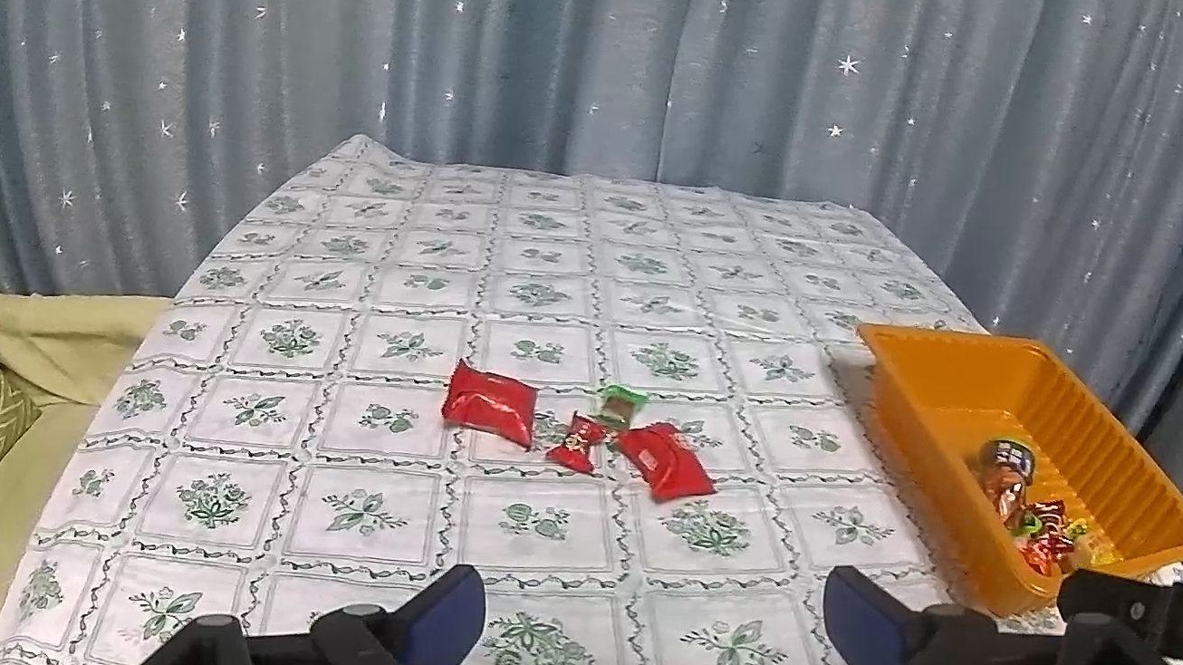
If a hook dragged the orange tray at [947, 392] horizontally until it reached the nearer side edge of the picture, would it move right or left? right
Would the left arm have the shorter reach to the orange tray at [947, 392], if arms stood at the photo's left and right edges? no
